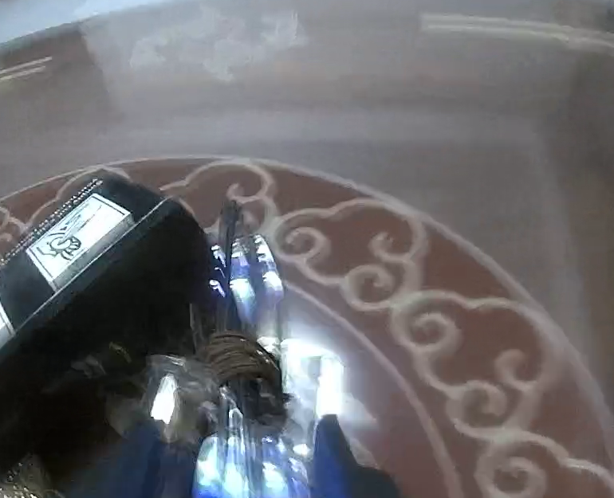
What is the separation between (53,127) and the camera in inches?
9.49

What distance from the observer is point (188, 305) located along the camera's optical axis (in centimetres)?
13.6

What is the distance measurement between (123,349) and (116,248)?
0.03 meters

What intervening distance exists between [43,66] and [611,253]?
0.35 metres

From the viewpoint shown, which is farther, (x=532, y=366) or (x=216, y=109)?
(x=216, y=109)

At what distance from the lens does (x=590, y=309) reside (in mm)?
139

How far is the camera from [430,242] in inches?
6.35

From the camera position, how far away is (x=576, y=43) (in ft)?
0.76

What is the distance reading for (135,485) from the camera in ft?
0.26

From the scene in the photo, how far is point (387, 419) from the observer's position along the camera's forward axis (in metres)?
0.13

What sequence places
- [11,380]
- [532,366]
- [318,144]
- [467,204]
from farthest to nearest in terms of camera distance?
1. [318,144]
2. [467,204]
3. [532,366]
4. [11,380]

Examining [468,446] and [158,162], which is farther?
[158,162]

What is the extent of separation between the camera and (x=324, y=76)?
22.6 centimetres

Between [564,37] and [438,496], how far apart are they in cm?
25.1

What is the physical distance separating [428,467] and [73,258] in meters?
0.11

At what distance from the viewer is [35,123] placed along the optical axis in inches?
9.82

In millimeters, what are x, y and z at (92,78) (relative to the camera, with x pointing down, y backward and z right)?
(-108, -268, -127)

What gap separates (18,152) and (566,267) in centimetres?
26.5

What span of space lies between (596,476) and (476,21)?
236 mm

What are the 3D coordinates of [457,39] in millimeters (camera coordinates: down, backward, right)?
(-112, -238, 83)

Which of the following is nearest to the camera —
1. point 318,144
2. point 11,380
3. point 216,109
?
point 11,380

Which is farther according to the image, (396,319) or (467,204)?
(467,204)

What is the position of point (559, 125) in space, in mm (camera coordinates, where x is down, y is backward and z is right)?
(-56, -191, 112)
